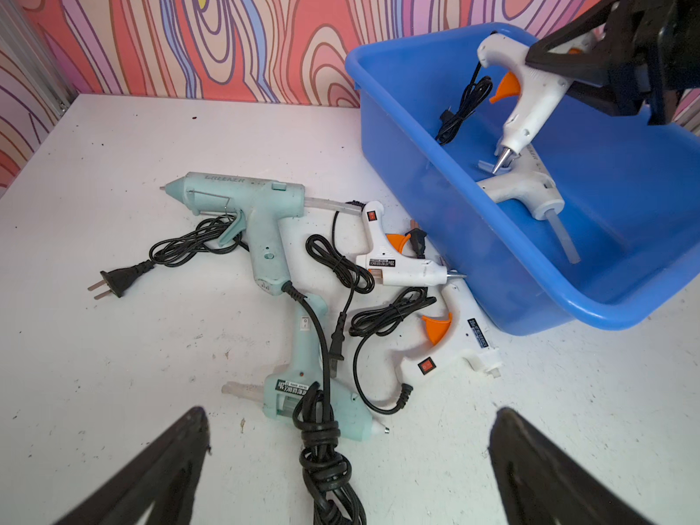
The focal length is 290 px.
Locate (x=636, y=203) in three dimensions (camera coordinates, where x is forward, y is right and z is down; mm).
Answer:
(392, 382, -74)

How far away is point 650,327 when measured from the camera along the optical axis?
34.5 centimetres

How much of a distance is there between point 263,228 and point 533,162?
0.382 meters

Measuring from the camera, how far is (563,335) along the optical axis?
0.330 metres

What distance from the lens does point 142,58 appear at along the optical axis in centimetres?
47.0

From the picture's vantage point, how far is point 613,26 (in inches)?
8.84

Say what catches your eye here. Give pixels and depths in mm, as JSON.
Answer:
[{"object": "bigger white glue gun", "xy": [517, 190], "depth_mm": 395}, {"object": "red switch", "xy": [427, 366], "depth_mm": 277}, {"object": "box wall", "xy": [461, 221], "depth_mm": 299}, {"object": "large mint glue gun", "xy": [246, 204], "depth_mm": 332}]

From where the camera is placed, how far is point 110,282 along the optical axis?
0.964 ft

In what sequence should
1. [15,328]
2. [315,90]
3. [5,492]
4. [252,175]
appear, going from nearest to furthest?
[5,492] → [15,328] → [252,175] → [315,90]

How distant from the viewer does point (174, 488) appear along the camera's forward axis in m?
0.083

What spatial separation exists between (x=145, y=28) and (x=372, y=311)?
0.526 metres

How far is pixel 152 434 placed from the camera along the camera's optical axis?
252 mm

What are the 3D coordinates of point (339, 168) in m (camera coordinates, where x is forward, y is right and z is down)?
(0.439, -0.016, -0.132)

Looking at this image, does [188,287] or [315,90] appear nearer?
[188,287]

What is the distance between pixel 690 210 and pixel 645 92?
0.763 feet

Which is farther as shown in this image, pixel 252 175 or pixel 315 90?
pixel 315 90

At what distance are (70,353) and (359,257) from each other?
0.296m

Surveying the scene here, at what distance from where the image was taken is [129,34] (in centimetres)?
44.4
